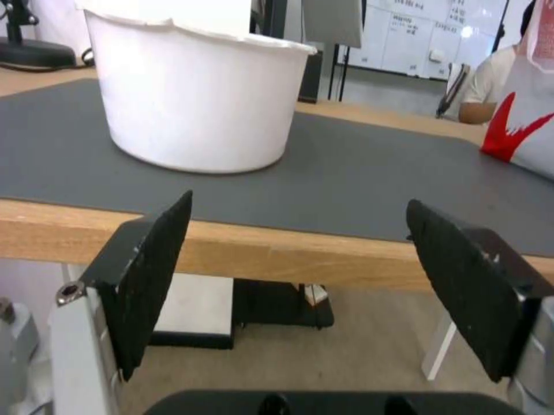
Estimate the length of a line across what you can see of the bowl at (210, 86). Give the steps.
Real span ≈ 18.6 cm
Edges: (99, 86), (300, 86)
Span in pixels = 300 - 99 = 201 px
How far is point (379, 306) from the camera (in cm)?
146.3
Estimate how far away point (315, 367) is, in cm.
113.6
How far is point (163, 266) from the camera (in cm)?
10.3
